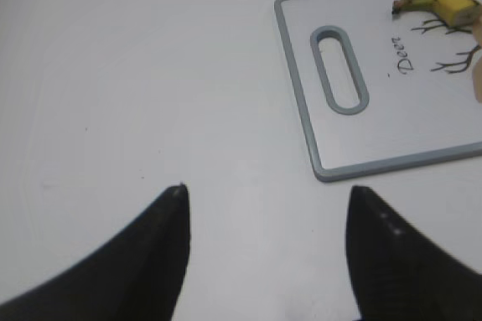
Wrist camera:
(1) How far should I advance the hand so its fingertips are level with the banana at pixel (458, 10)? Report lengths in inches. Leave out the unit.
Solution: 12.1
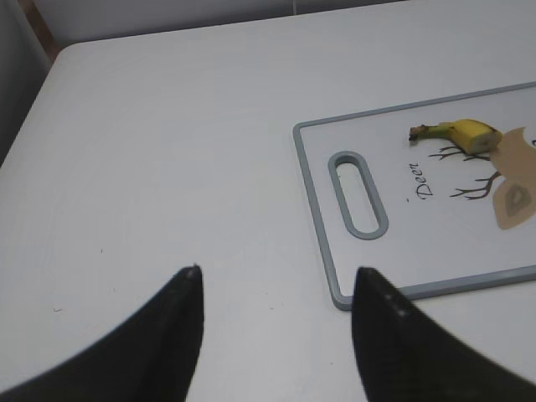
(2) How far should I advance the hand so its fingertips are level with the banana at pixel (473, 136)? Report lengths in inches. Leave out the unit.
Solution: 11.6
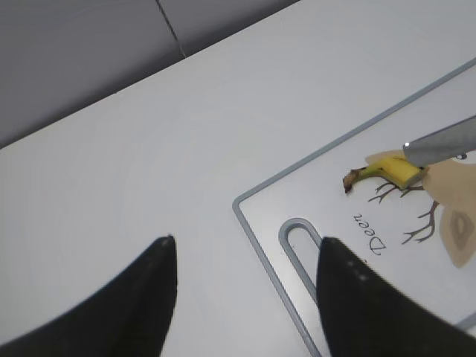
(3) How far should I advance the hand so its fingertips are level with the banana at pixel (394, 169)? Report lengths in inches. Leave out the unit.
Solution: 10.0
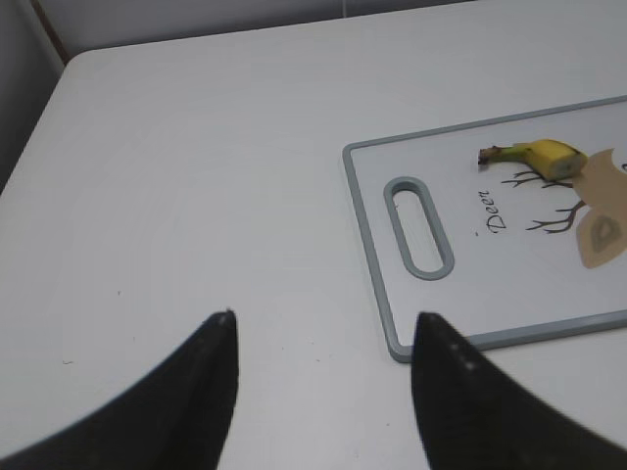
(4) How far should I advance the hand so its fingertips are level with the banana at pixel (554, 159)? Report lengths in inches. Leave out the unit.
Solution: 11.7
